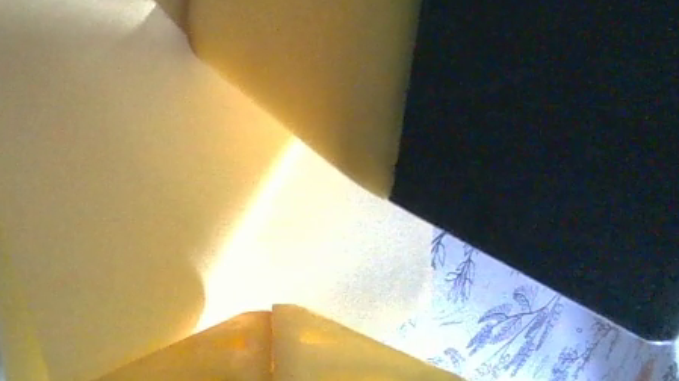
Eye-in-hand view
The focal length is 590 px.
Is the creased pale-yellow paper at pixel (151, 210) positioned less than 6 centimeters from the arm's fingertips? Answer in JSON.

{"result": true}

